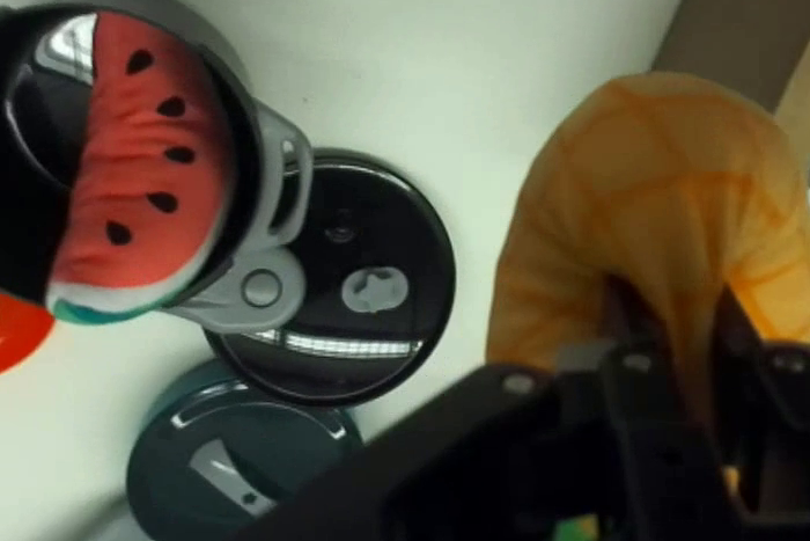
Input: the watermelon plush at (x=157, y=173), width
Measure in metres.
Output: Somewhere near 0.055 metres.
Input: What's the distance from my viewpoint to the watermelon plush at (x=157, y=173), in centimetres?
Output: Its depth is about 30.5 centimetres.
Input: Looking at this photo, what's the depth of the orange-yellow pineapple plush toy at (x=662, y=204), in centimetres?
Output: It's about 15.9 centimetres away.
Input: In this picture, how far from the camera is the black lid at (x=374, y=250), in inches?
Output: The black lid at (x=374, y=250) sits about 15.6 inches away.
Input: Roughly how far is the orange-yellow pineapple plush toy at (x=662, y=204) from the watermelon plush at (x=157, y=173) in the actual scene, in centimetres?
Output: Just about 21.3 centimetres.
